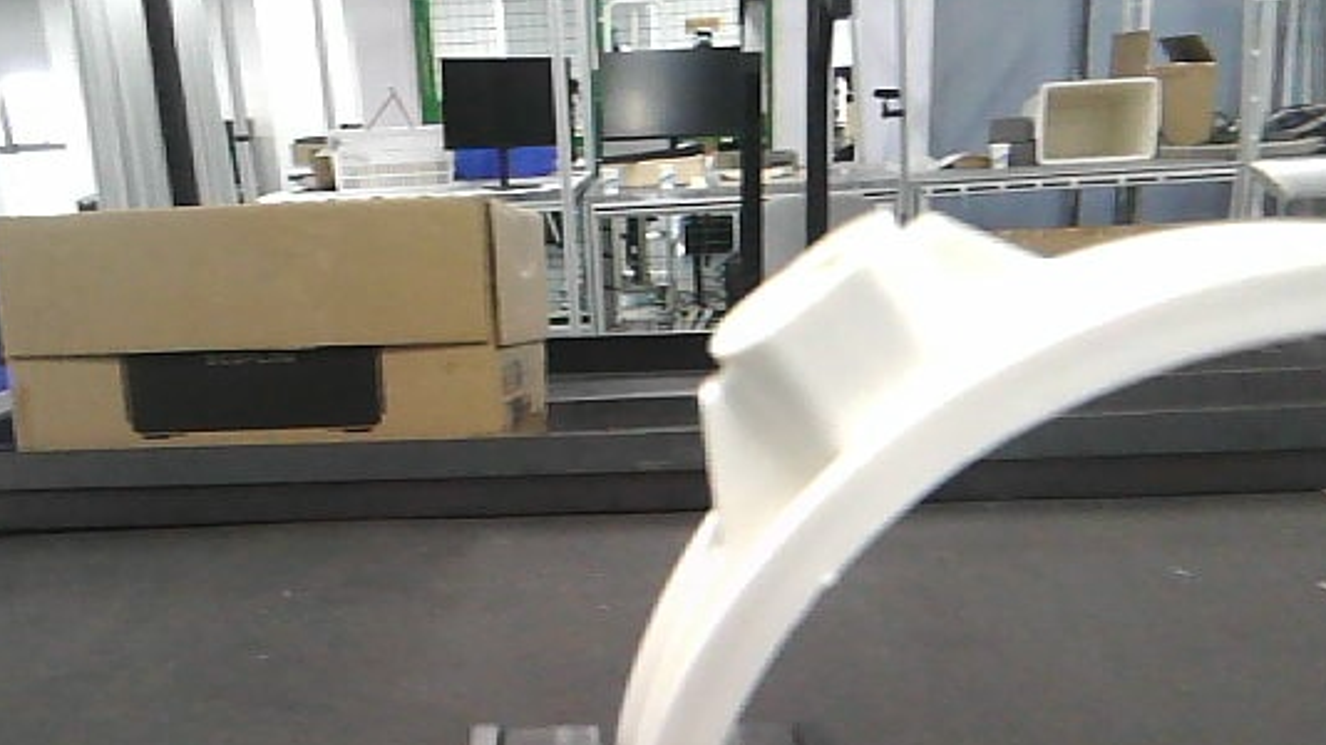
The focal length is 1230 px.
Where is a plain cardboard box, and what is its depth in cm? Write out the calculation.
Position in the image: (410, 299)
Opposite edges: (4, 333), (545, 313)
Apparent size = √((545 − 4)² + (333 − 313)²) = 541 px
Real size ≈ 48.6 cm
Distance = focal length × real size / apparent size = 1230 × 48.6 / 541 = 110.5 cm
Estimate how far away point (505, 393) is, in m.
1.12
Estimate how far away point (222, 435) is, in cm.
113.4
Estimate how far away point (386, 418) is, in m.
1.12
